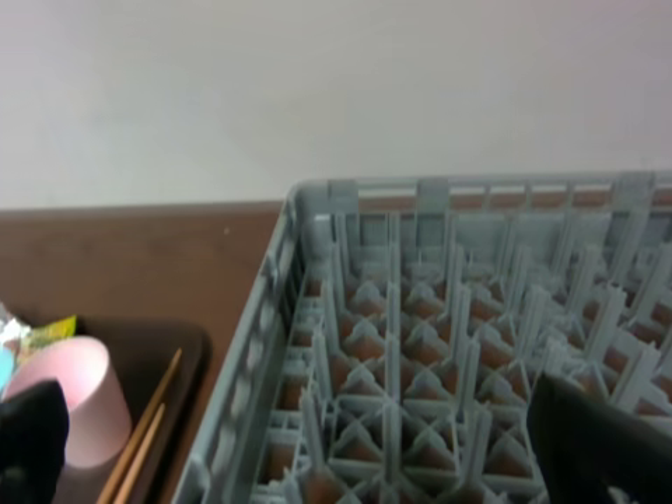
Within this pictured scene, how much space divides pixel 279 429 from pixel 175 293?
0.759 feet

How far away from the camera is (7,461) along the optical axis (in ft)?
0.237

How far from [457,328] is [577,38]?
0.358 metres

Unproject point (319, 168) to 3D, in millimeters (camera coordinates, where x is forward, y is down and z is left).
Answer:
(624, -114, 23)

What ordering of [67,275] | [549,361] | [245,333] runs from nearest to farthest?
1. [245,333]
2. [549,361]
3. [67,275]

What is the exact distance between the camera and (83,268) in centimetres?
57.2

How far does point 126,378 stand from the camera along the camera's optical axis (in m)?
0.416

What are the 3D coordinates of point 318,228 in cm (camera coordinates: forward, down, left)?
(51.3, -2.6, 2.1)

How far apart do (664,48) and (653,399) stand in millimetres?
380

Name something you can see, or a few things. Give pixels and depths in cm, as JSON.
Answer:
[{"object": "chopsticks", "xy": [142, 420], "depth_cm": 37.3}]

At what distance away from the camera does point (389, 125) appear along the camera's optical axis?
581 millimetres

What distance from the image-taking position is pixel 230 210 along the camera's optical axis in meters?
0.654

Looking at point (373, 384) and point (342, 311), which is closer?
point (373, 384)

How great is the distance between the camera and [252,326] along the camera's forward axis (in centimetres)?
33.7

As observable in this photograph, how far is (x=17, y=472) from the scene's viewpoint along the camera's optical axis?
0.076 meters

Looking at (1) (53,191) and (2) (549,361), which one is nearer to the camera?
(2) (549,361)

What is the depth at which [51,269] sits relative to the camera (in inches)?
22.65

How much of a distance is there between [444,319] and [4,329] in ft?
1.479
